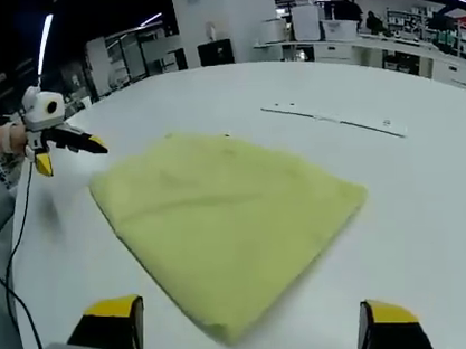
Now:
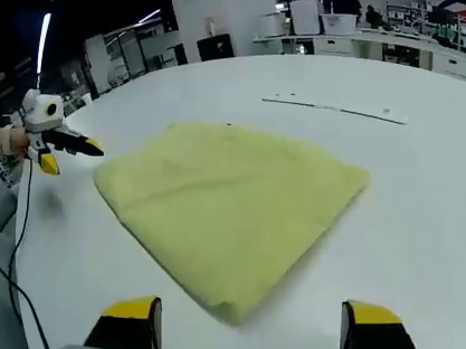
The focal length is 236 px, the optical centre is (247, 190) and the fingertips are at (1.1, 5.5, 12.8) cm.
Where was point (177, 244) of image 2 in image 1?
[173, 261]
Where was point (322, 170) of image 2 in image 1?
[320, 187]
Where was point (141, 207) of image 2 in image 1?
[138, 221]
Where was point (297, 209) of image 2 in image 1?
[294, 228]
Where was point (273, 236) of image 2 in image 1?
[268, 256]
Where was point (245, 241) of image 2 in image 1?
[240, 260]
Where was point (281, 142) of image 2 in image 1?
[279, 156]
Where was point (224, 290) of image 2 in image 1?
[219, 311]
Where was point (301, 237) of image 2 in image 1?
[297, 257]
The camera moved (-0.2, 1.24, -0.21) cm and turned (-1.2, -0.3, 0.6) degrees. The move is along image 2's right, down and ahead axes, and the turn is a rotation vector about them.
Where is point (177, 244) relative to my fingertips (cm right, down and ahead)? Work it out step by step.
Match in image 1: (173, 261)
Lens distortion: too large to triangulate
Depth by eye ≈ 20.7 cm
Right of the camera ≈ -6.5 cm
Down from the camera ≈ 5.0 cm
From the fingertips = (right, down, depth) − fingertips = (-6.5, 5.0, 20.7) − (1.1, 5.5, 12.8) = (-7.6, -0.5, 7.9) cm
Would closing now pinch that exact spot? no
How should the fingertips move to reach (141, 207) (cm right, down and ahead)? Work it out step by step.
Match in image 1: (138, 221)
Lens distortion: too large to triangulate
Depth by eye ≈ 26.1 cm
Right of the camera ≈ -12.6 cm
Down from the camera ≈ 2.0 cm
From the fingertips = (right, down, depth) − fingertips = (-12.6, 2.0, 26.1) − (1.1, 5.5, 12.8) = (-13.7, -3.5, 13.3) cm
Would closing now pinch that exact spot? no
